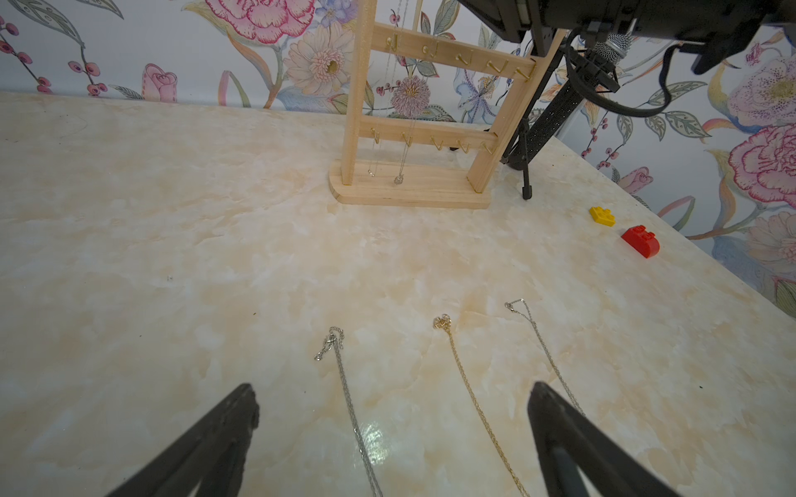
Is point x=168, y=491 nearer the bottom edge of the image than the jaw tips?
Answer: Yes.
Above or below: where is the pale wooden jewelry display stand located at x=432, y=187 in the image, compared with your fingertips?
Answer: The pale wooden jewelry display stand located at x=432, y=187 appears above the fingertips in the image.
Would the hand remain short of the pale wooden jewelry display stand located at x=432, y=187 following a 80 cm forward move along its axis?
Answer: No
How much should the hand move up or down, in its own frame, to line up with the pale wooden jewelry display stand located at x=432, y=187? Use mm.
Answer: The gripper's vertical error to the pale wooden jewelry display stand located at x=432, y=187, expressed in its own frame, is 33 mm down.
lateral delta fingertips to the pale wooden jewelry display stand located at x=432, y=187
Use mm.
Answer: The lateral shift required before the jaws line up with the pale wooden jewelry display stand located at x=432, y=187 is 58 mm to the right.
